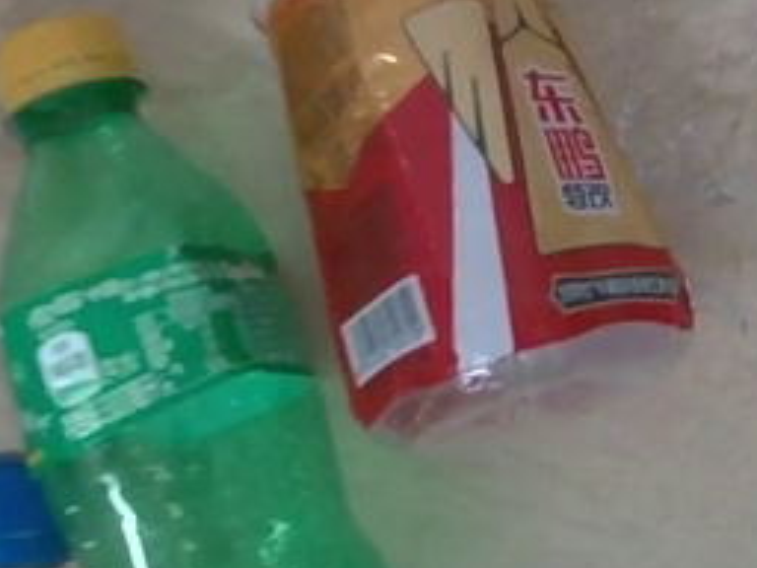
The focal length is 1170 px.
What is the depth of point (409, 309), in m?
0.196
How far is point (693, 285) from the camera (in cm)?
25.0
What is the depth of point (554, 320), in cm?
18.7
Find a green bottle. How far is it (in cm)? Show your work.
Position in the image: (190, 465)
Edge pixels: (26, 455), (309, 360)
Size in pixels = sqrt((309 - 26)^2 + (455 - 360)^2) = 299 px
Actual size: about 5.8 cm
Distance = focal length * actual size / size in pixels = 1170 * 5.8 / 299 = 22.7 cm
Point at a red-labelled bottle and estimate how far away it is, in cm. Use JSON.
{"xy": [477, 170], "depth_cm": 19.8}
